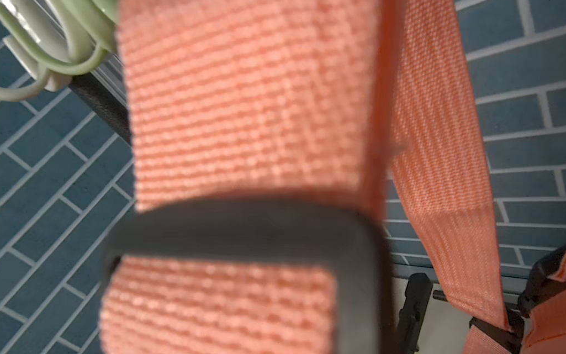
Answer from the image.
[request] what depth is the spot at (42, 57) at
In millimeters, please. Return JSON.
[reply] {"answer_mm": 211}
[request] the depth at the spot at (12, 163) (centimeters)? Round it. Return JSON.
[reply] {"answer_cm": 56}
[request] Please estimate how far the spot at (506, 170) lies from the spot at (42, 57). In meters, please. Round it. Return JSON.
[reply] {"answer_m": 0.38}
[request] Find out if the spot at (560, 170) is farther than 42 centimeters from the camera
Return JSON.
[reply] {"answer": false}
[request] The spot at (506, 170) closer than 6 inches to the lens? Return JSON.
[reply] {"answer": false}
